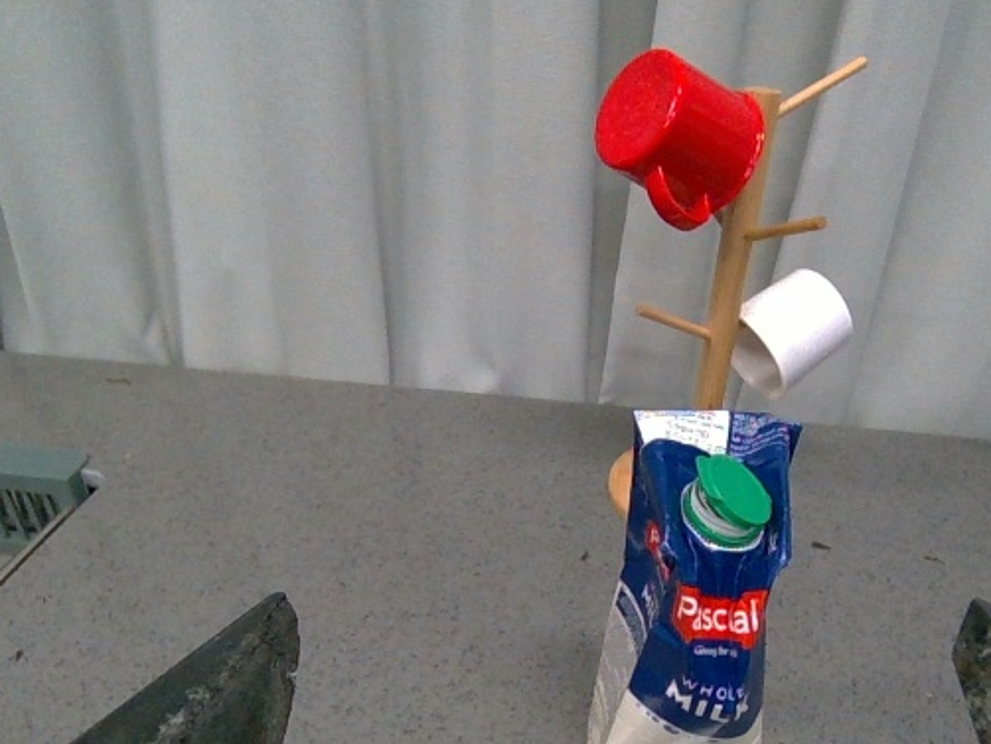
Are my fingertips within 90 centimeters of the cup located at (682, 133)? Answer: yes
